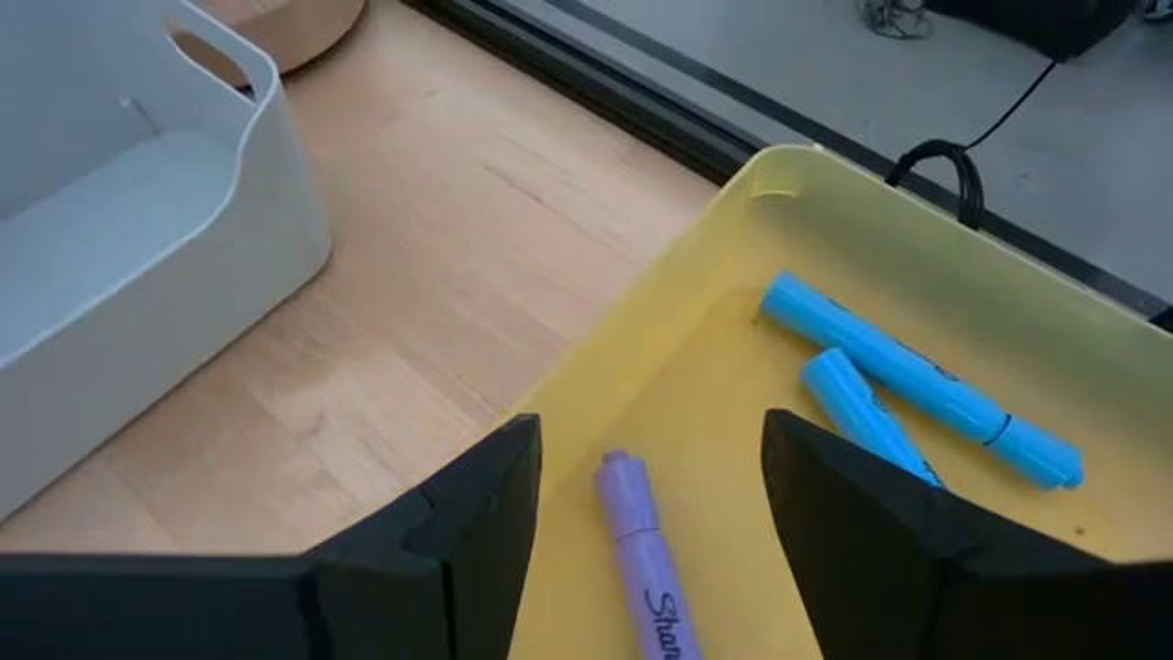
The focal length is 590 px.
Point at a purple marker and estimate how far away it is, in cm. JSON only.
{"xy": [642, 552], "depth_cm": 17.4}
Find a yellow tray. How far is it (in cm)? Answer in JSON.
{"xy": [734, 312], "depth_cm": 24.2}
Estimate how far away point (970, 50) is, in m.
1.75
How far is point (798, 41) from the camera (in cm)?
174.8
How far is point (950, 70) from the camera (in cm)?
169.7
